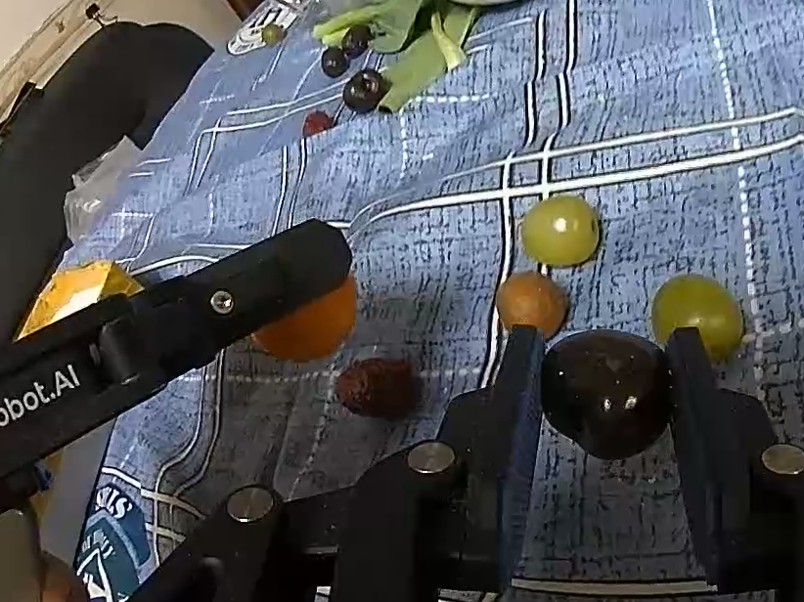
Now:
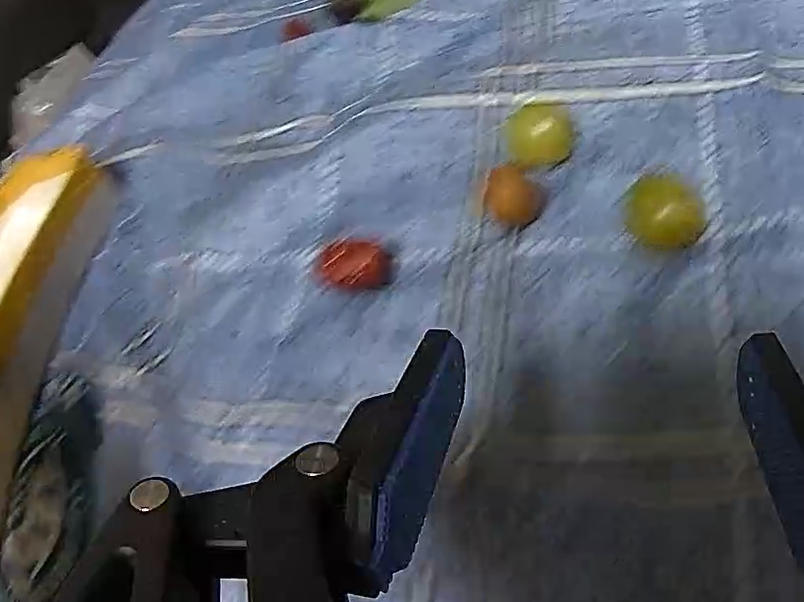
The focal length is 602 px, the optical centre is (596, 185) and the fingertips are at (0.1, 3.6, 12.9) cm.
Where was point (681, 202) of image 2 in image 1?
[716, 302]
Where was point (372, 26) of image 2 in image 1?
[389, 116]
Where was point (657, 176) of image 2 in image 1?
[690, 271]
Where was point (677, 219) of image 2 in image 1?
[712, 324]
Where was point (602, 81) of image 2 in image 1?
[626, 159]
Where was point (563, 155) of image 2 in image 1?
[587, 253]
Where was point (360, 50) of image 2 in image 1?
[378, 143]
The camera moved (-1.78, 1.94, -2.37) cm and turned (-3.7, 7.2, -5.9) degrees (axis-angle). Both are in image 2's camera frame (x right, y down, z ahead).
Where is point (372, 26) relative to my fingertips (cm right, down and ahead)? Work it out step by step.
Same point in image 1: (389, 116)
Lens distortion: too large to triangulate
Estimated depth ≈ 30.2 cm
Right of the camera ≈ -12.1 cm
Down from the camera ≈ -8.6 cm
Offset = (right, down, depth) - fingertips = (-12.1, -8.6, 30.2) - (0.1, 3.6, 12.9) = (-12.2, -12.2, 17.3) cm
Between the fingers? no
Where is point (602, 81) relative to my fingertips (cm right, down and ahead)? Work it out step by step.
Same point in image 1: (626, 159)
Lens distortion: small
Corrected for the turn = (626, 159) rotated by (3.7, -7.2, 5.9) degrees = (555, 119)
Shift in x = 555 - 602 = -47 px
Pixels from centre = 555 - 596 = -41 px
Depth = (focal length · move right - pixels from centre · move ahead) / shift = (602 · (-1.78) - (-41) · (-2.37)) / (-47) = (-1071.56 - 97.17) / (-47) = -1168.73 / (-47) = 24.9 cm
Right of the camera = (x - centre x) · depth / focal length = (602 - 596) · 24.9 / 602 = 0.2 cm
Down from the camera = (y - centre y) · depth / focal length = (81 - 185) · 24.9 / 602 = -4.3 cm
Offset = (right, down, depth) - fingertips = (0.2, -4.3, 24.9) - (0.1, 3.6, 12.9) = (0.1, -7.9, 12.0) cm
Between the fingers? no
